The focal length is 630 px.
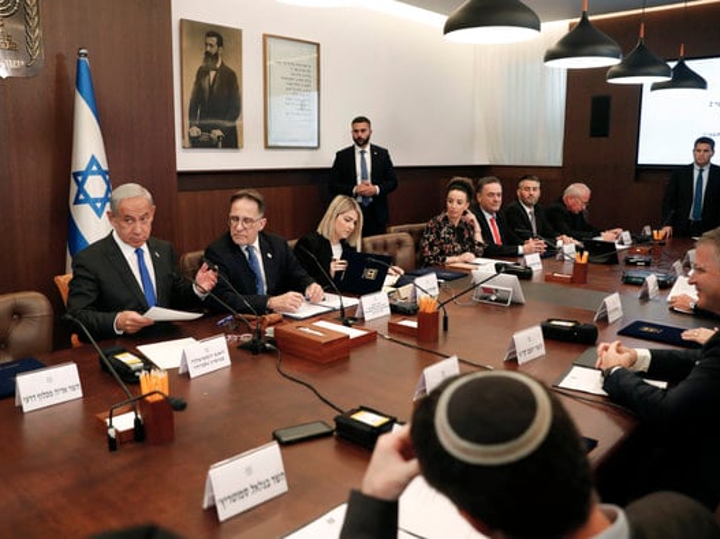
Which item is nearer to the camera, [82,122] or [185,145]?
[82,122]

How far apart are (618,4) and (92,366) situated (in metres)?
6.65

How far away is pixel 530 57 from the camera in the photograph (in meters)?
7.54

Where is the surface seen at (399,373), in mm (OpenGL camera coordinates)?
(119, -313, -1897)

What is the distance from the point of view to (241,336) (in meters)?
2.26

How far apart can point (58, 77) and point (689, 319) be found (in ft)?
11.6

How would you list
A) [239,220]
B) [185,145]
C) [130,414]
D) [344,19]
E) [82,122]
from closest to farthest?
[130,414] < [239,220] < [82,122] < [185,145] < [344,19]

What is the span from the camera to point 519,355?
203cm

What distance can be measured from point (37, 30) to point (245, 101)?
2.02 meters

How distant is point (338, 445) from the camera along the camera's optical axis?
1423 millimetres

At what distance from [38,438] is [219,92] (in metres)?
4.12

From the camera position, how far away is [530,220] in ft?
17.2

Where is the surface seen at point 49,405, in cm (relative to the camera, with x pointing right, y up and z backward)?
(-81, -36, -162)

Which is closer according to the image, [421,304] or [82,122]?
[421,304]

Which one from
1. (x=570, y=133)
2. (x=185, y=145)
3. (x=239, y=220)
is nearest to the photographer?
(x=239, y=220)

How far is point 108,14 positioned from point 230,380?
116 inches

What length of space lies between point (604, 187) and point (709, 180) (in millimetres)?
1379

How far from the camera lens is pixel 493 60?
779 centimetres

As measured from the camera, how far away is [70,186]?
366 centimetres

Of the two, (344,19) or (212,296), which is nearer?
(212,296)

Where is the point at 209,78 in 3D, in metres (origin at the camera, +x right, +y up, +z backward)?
(-1.21, 1.53, -5.00)

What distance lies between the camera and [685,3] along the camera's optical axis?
6595mm

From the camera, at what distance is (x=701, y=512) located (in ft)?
3.08
